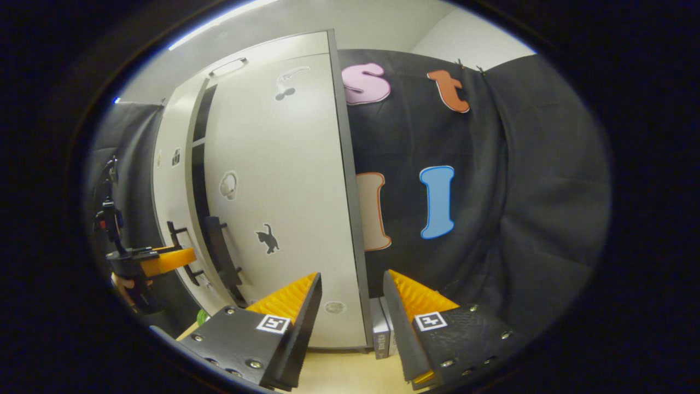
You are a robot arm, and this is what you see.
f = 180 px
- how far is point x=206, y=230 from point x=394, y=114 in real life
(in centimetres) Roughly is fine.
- 63 centimeters.
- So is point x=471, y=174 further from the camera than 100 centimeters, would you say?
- No.
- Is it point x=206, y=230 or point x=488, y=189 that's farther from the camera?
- Point x=488, y=189.
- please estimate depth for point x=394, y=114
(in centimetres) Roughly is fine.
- 52 centimeters.
